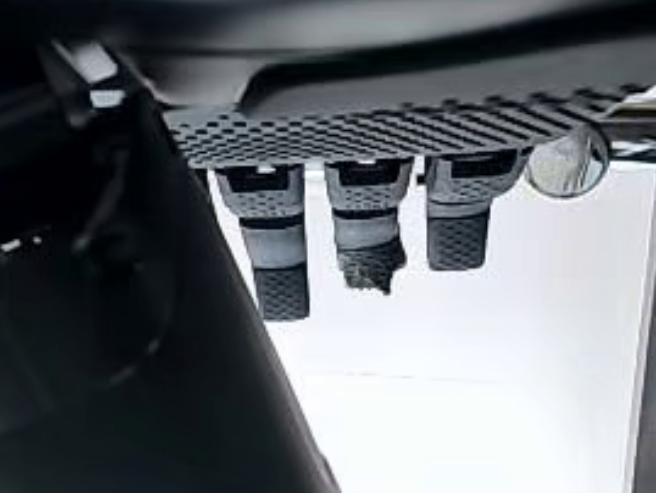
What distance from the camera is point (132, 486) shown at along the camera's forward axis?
61 mm

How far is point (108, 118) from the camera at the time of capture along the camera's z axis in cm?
6.0

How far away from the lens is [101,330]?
0.059 metres

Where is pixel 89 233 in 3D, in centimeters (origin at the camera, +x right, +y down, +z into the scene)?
(-1.9, -0.1, 5.8)

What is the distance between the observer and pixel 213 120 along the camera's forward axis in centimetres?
8.5

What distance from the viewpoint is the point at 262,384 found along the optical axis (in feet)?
0.221

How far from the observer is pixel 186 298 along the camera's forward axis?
0.063m

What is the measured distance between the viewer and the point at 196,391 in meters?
0.062

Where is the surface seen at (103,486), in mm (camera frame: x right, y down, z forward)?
(-19, 21, 61)

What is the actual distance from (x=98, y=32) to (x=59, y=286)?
0.019 metres

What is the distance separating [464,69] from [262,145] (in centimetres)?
4.2

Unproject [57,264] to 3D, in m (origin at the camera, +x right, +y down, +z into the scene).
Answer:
(-0.021, 0.001, 0.057)

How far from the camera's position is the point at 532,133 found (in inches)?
3.90

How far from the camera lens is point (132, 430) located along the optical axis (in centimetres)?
6.0
